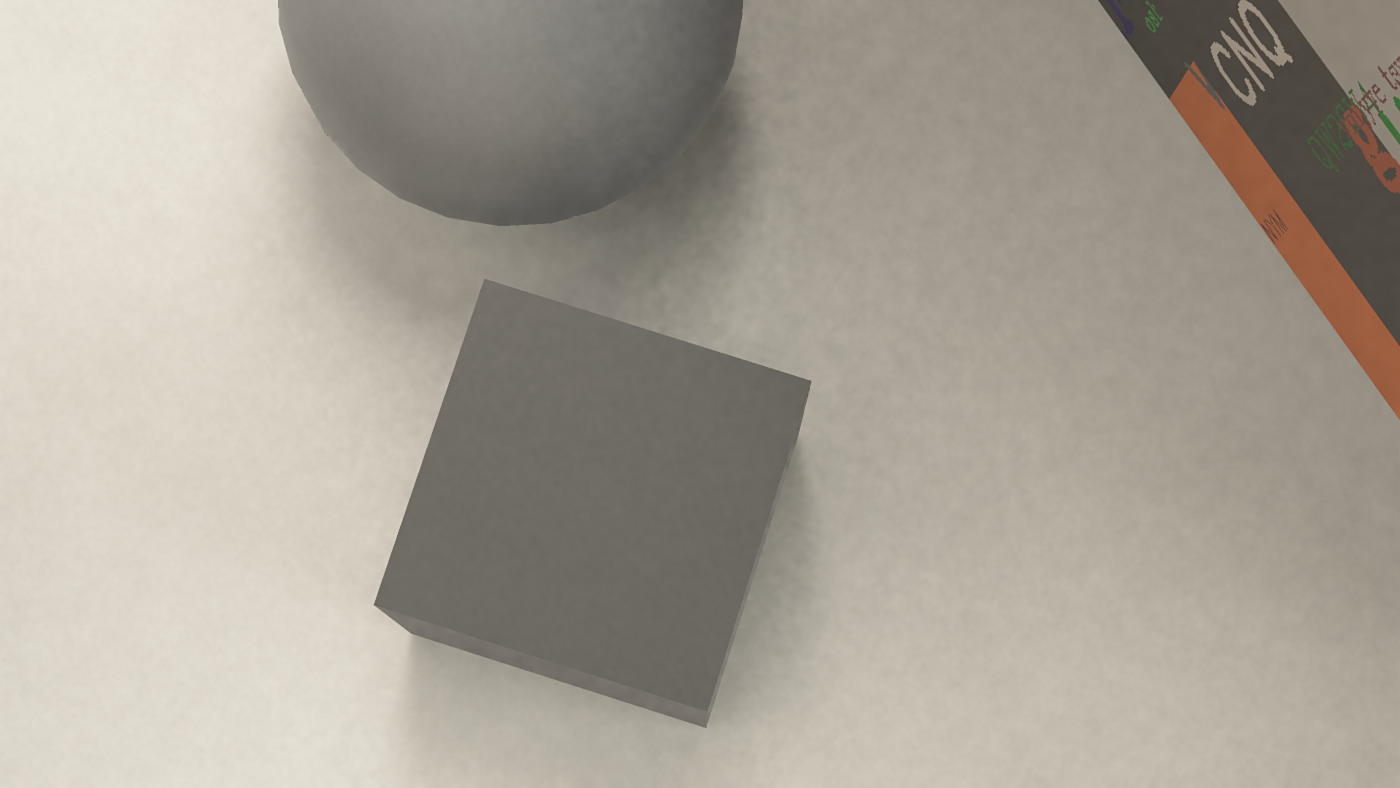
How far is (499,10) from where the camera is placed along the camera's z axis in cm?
29.3

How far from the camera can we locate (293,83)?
0.348 m

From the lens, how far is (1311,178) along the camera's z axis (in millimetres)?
317

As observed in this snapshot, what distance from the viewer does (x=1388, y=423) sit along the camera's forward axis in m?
0.340

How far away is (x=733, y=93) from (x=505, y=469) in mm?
74

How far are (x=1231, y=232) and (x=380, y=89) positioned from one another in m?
0.116

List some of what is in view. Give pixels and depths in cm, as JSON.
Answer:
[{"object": "block", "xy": [593, 502], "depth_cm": 29.8}]

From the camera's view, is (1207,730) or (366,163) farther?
(1207,730)

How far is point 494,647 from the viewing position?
0.997 ft

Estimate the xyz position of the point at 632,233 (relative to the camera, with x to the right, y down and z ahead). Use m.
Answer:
(-0.009, -0.021, 0.345)

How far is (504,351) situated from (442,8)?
1.56 inches

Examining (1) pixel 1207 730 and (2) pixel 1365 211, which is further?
(1) pixel 1207 730

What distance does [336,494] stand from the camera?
0.339 meters

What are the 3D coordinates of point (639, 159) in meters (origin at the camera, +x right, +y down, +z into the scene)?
(-0.007, -0.028, 0.310)

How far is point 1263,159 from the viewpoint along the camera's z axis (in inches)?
12.92

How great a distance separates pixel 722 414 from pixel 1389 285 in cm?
8.3

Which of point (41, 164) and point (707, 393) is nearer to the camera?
point (707, 393)

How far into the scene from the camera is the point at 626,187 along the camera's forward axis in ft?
1.037
